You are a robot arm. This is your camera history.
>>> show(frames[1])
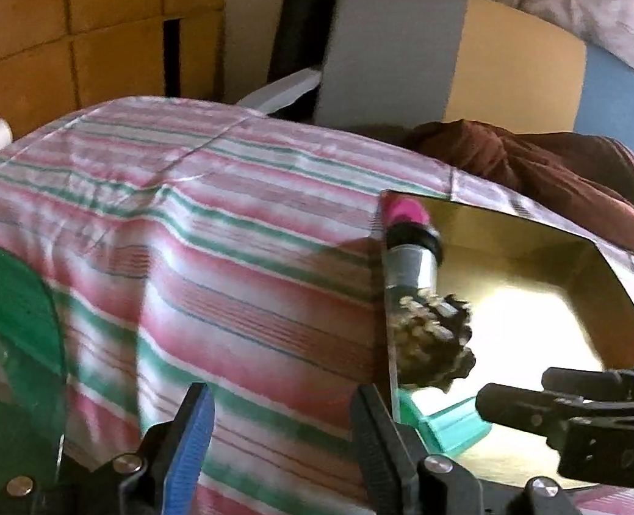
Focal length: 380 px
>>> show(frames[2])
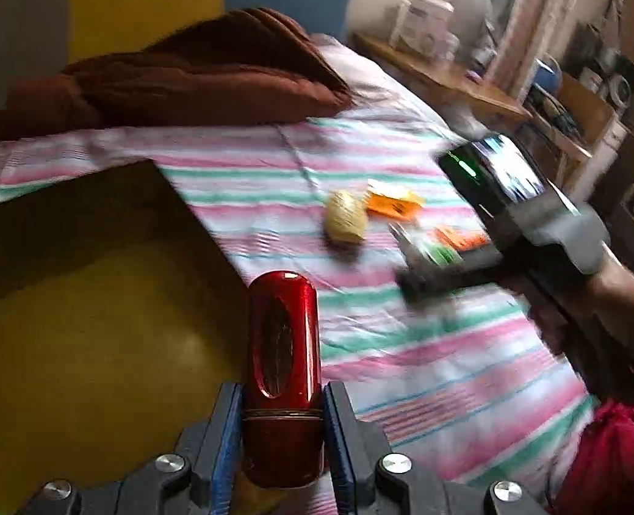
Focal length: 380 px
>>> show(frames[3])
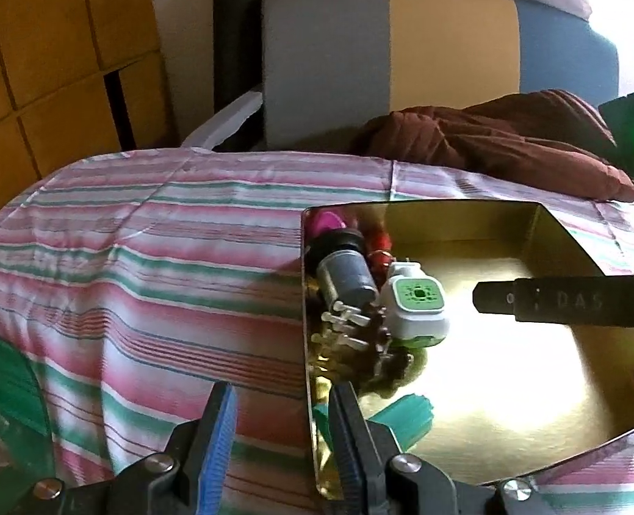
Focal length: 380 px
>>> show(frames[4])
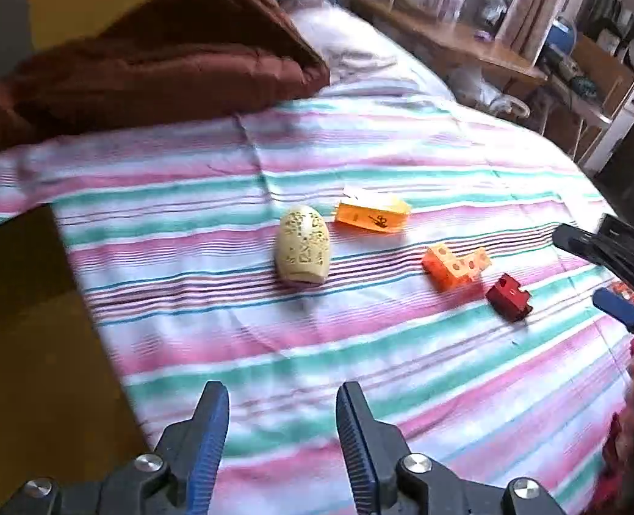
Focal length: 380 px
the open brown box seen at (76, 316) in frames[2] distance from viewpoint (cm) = 23.0
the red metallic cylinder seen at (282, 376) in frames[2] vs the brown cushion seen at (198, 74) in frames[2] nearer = red metallic cylinder
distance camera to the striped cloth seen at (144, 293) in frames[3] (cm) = 36.0
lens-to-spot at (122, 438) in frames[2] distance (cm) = 18.5
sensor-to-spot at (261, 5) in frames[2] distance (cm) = 83.0
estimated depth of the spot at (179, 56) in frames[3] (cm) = 129.3
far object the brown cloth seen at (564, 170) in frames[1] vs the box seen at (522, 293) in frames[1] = brown cloth
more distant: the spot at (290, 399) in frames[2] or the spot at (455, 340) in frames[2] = spot at (455, 340) in frames[2]
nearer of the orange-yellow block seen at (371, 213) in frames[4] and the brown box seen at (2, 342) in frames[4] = brown box
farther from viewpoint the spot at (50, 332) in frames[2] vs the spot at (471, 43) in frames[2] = spot at (471, 43) in frames[2]
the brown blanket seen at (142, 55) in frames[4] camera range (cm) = 37.4
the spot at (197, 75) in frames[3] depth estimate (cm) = 133.8
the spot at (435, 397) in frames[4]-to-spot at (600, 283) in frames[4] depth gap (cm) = 14.5
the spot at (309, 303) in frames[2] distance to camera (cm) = 12.5
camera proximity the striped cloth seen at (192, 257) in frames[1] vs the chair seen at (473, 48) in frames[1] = striped cloth
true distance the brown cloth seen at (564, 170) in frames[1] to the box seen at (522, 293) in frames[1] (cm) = 34.3
